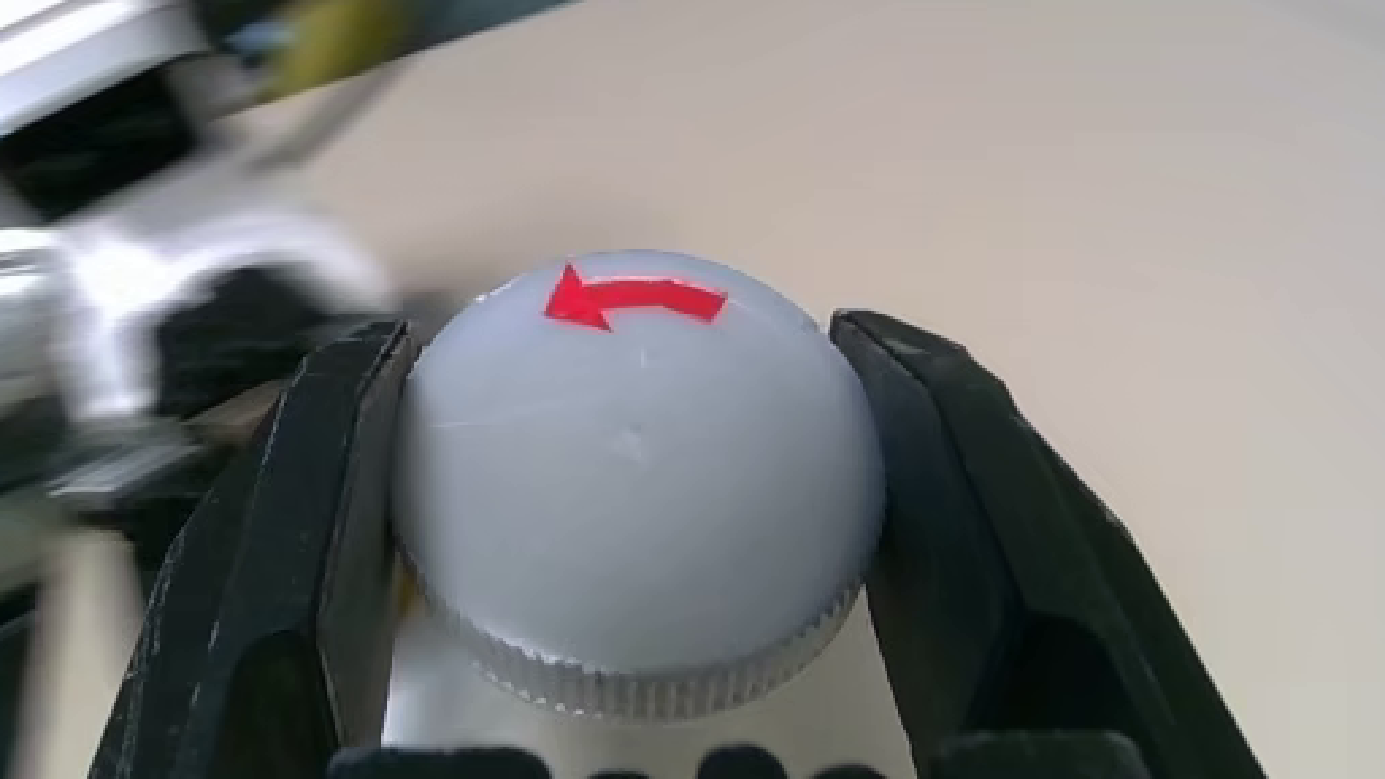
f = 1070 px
The estimated width of the cap is 1.9 inches.
The distance between the lens and the cap is 4.0 inches.
